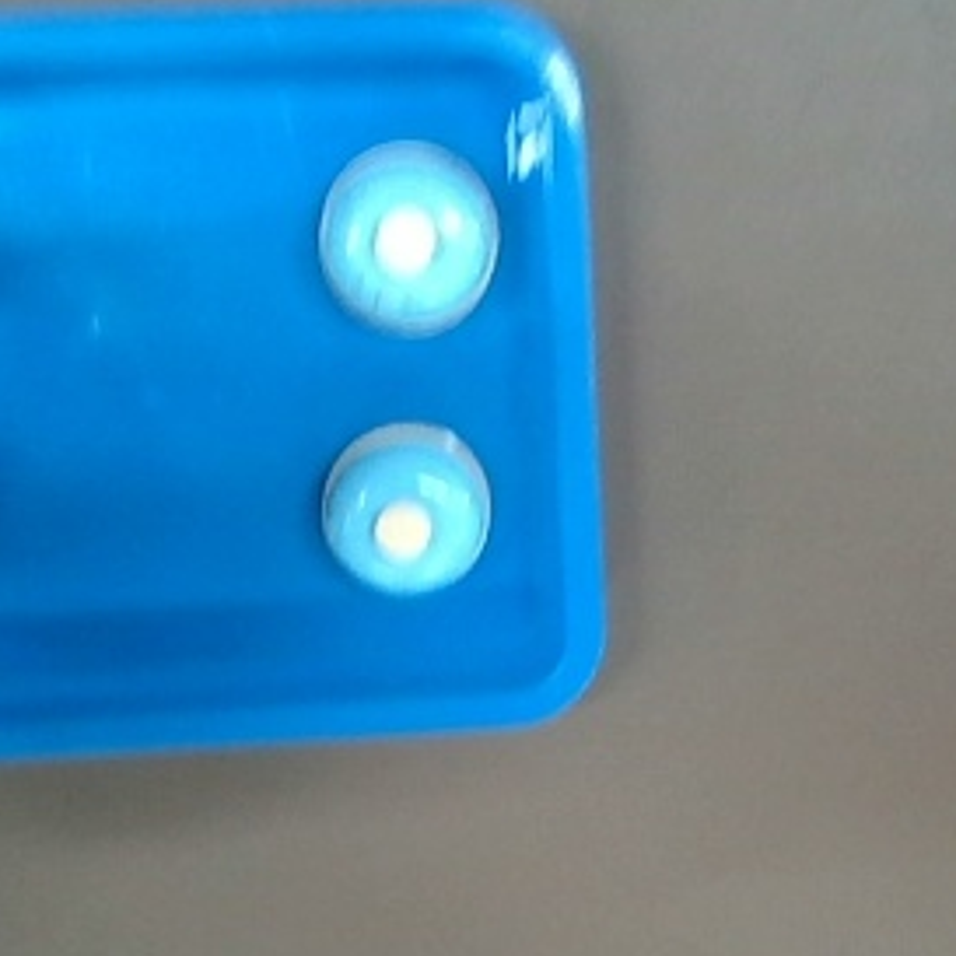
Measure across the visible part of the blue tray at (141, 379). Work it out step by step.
Physical span ≈ 26.4 cm
Edges: (81, 14), (113, 749)
Apparent span = √((113 − 81)² + (749 − 14)²) = 736 px
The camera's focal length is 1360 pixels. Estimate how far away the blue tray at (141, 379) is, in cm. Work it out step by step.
Distance from the camera = focal length × physical span / apparent span = 1360 × 26.4 / 736 = 48.8 cm
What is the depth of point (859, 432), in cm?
53.7
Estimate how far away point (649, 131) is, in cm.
49.9
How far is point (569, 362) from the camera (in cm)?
49.0
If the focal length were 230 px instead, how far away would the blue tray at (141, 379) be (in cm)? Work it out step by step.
Distance from the camera = focal length × physical span / apparent span = 230 × 26.4 / 736 = 8.2 cm
